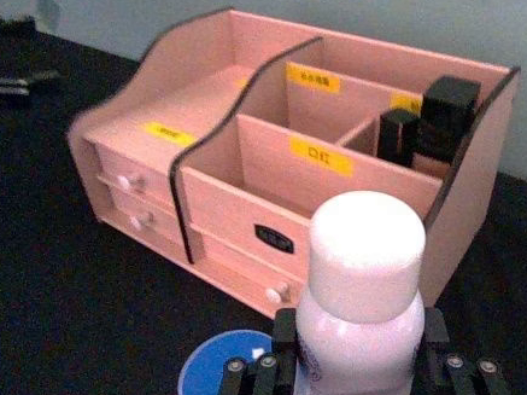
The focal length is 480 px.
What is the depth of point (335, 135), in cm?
38.1
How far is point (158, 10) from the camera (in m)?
0.642
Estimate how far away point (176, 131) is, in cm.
36.6
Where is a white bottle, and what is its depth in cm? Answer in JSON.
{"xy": [361, 312], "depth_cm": 13.2}
